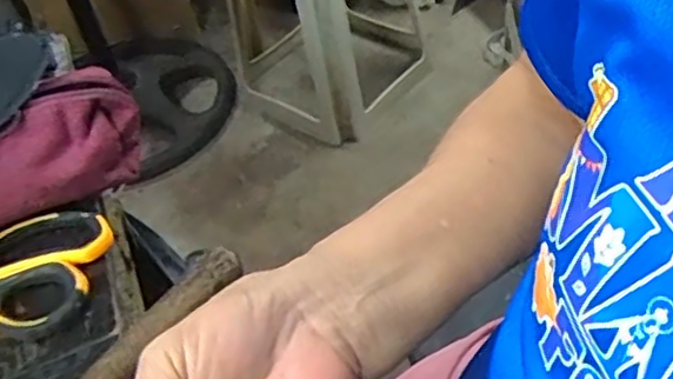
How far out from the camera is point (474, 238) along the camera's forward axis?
0.330m

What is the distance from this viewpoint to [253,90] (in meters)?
1.624

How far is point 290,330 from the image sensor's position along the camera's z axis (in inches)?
11.32

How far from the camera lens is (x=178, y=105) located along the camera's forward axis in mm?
1672

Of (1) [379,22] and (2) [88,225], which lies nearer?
(2) [88,225]

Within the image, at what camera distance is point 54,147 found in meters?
0.459

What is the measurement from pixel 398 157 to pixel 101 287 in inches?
43.70

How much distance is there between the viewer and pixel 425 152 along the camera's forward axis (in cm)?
152.5

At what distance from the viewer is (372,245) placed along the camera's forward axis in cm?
31.7

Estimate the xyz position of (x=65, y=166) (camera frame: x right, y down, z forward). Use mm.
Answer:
(-161, -15, 461)

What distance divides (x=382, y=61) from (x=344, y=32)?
30.0 centimetres

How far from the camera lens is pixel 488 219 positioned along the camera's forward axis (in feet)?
1.094

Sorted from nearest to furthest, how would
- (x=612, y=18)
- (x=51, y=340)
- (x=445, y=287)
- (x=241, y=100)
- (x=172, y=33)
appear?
1. (x=612, y=18)
2. (x=445, y=287)
3. (x=51, y=340)
4. (x=241, y=100)
5. (x=172, y=33)

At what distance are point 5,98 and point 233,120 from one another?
123.3cm

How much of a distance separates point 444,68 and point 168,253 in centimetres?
99.7

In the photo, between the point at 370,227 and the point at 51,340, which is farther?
the point at 51,340

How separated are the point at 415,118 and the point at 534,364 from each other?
1313 millimetres

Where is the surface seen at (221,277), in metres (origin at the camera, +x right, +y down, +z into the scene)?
(-0.059, 0.045, 0.398)

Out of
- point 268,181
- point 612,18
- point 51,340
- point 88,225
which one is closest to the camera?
point 612,18

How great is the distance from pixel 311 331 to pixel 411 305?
0.048 meters

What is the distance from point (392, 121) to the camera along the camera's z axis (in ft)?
5.062

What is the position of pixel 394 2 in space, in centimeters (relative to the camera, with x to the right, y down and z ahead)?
(15.0, -47.7, 183.8)
